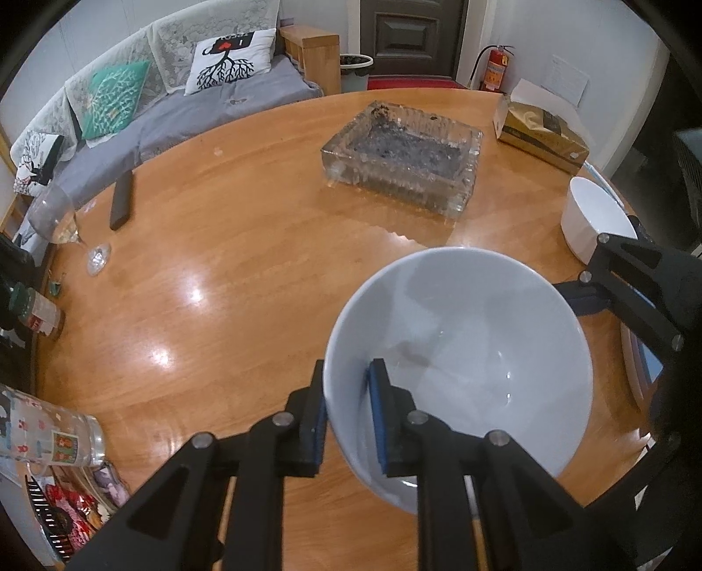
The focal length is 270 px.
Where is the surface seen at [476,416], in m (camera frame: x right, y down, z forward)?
(0.074, 0.070, 0.134)

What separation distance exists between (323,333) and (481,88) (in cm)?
222.0

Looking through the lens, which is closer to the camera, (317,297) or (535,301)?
(535,301)

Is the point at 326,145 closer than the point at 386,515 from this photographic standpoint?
No

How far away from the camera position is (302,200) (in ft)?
0.85

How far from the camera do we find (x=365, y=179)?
0.25 m

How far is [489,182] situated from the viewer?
0.28 meters

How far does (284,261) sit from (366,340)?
134 mm

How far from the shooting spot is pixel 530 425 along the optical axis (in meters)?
0.10

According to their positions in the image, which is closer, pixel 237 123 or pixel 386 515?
pixel 386 515

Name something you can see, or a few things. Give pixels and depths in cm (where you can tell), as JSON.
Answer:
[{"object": "round wooden table", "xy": [228, 281], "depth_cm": 22.1}, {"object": "printed glass", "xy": [57, 439]}, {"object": "glass ashtray", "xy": [404, 158]}, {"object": "remote", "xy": [121, 200]}, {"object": "smaller white bowl", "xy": [592, 219]}, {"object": "sofa", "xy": [184, 110], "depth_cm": 66.0}]

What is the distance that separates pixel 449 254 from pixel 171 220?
0.989 feet

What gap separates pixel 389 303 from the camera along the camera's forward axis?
127 mm

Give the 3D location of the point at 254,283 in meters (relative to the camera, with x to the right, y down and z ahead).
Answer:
(-0.082, -0.012, 0.219)

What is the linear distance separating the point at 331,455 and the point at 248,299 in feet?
0.45

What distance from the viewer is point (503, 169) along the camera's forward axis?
0.955 ft

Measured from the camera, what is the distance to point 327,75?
0.66 metres

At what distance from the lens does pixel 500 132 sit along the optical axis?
0.31 metres
